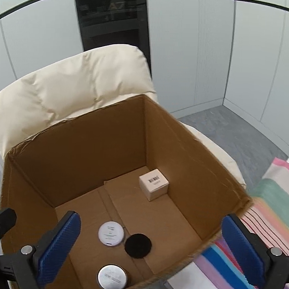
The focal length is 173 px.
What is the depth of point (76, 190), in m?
0.397
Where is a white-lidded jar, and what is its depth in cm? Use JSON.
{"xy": [111, 234], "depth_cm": 33.7}
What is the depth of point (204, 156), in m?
0.232
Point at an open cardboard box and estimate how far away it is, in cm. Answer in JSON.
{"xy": [82, 159], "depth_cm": 34.5}
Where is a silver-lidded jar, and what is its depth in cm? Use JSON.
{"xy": [112, 278], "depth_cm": 24.3}
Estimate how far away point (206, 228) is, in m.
0.304
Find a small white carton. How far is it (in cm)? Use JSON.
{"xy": [153, 184], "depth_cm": 38.3}
